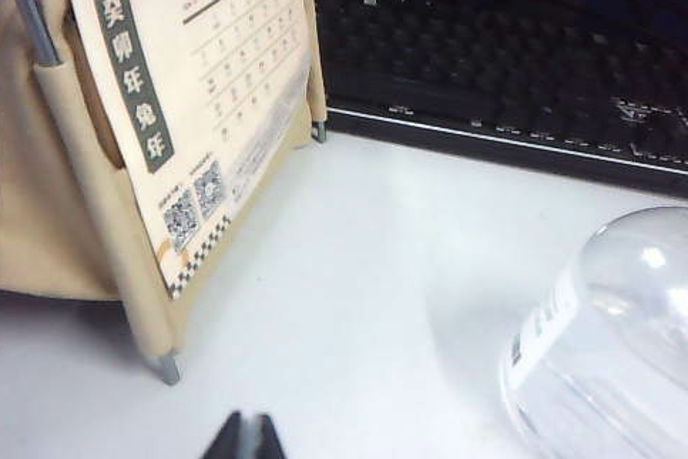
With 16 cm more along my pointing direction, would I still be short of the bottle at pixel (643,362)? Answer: No
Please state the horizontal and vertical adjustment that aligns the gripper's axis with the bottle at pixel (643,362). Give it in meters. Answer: 0.118 m to the right and 0.083 m down
